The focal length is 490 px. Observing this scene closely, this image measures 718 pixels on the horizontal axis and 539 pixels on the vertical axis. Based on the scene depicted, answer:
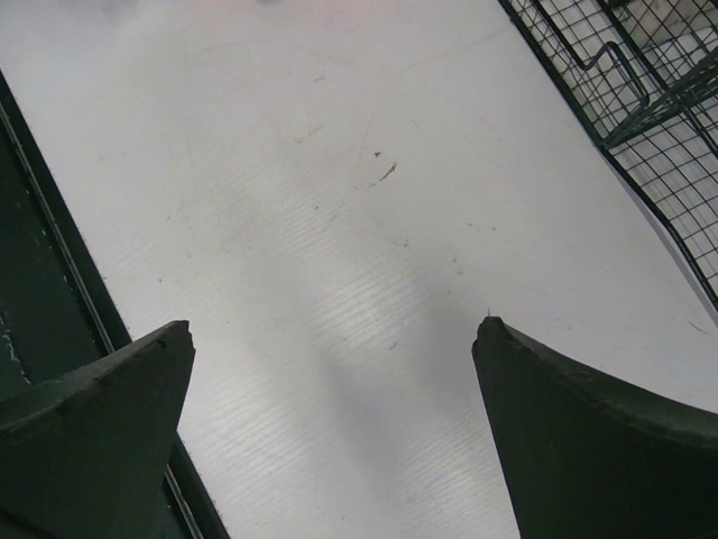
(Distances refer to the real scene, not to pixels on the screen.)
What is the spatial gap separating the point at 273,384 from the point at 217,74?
0.250 m

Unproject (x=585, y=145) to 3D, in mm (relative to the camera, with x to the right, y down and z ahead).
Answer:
(162, -89, 355)

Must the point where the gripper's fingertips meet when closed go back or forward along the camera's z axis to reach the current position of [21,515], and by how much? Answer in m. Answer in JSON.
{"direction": "back", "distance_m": 0.083}

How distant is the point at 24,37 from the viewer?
411mm

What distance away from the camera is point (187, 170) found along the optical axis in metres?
0.378

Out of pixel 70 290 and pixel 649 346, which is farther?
pixel 70 290

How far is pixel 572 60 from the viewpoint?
1.185 feet

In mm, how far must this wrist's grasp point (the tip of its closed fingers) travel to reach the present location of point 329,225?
219

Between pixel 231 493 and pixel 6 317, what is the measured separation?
231 mm

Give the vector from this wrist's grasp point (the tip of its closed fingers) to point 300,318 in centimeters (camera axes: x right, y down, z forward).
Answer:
(-3.5, 1.7, 20.3)

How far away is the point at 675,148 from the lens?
1.138ft

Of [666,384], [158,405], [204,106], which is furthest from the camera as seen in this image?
[204,106]

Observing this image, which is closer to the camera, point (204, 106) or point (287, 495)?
point (287, 495)

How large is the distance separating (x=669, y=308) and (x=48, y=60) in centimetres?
52.5

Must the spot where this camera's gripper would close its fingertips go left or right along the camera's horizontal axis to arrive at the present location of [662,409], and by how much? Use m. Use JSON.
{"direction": "right", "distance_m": 0.058}

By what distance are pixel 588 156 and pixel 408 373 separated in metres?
0.201

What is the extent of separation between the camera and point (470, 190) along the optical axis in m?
0.357

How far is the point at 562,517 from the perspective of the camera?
9.4cm

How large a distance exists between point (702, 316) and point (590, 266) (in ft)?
0.254

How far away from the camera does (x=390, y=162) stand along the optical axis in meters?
0.365

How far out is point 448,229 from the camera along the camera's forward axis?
353mm

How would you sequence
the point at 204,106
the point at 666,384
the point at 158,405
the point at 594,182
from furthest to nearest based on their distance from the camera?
the point at 204,106
the point at 594,182
the point at 666,384
the point at 158,405

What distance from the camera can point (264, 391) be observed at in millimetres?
346

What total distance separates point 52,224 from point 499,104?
0.368m

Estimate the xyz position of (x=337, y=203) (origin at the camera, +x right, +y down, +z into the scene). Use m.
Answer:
(-0.017, -0.049, 0.363)

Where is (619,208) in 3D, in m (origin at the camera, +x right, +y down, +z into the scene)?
(0.182, -0.043, 0.346)

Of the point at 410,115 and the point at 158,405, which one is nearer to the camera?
the point at 158,405
